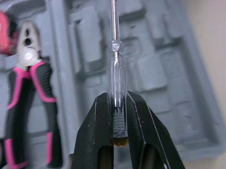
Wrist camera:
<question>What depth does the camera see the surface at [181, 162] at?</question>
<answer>Looks like 5.2cm.</answer>
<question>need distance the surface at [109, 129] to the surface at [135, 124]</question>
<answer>About 1.3cm apart.</answer>
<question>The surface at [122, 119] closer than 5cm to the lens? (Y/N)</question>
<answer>N</answer>
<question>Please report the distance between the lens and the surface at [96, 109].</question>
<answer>Somewhere near 7.1cm.</answer>
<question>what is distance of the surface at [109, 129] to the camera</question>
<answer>Approximately 6.0cm.</answer>
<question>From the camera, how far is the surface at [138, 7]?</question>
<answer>Somewhere near 14.2cm.</answer>
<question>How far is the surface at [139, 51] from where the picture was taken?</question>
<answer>Roughly 13.4cm from the viewpoint.</answer>
